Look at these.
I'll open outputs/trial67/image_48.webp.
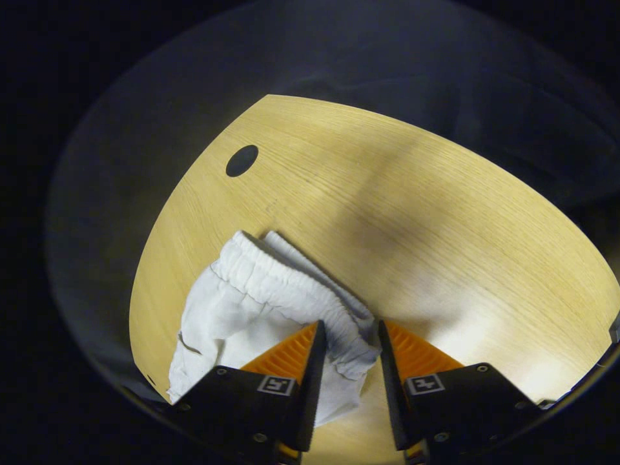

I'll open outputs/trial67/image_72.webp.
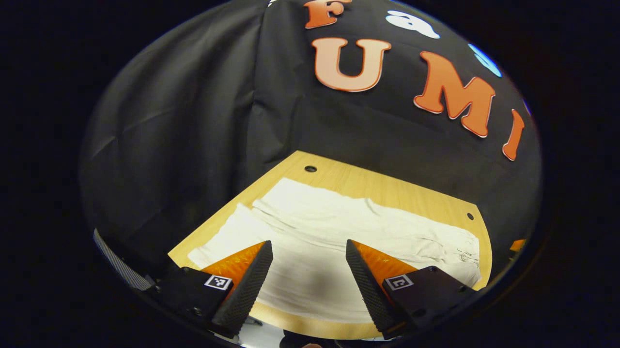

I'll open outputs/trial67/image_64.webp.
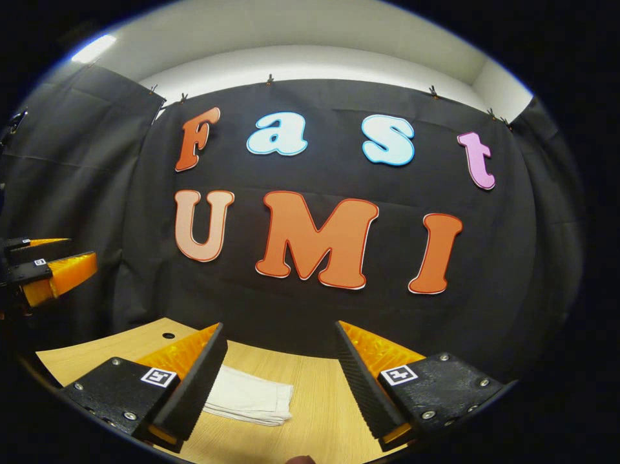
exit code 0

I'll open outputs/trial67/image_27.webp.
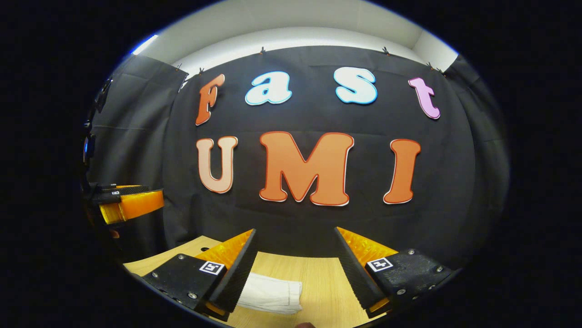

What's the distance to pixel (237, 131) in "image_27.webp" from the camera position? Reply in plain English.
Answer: Roughly 60.7 cm from the viewpoint.
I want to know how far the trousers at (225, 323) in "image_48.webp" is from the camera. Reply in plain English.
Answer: 14.4 cm.
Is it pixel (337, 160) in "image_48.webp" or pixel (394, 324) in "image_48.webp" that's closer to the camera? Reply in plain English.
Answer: The nearer one is pixel (394, 324) in "image_48.webp".
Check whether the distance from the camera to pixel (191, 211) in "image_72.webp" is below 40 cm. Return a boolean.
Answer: false
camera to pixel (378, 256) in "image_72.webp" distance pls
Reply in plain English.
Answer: Its depth is about 10.3 cm.
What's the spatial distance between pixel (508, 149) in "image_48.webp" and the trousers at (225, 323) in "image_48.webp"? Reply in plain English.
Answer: Approximately 78.4 cm.
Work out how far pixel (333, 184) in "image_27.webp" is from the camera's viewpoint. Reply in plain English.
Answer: 52.7 cm.
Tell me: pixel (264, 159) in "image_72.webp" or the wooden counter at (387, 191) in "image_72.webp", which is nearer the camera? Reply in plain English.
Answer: The wooden counter at (387, 191) in "image_72.webp", I think.
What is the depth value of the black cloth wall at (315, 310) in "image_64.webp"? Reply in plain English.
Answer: Depth: 64.7 cm.
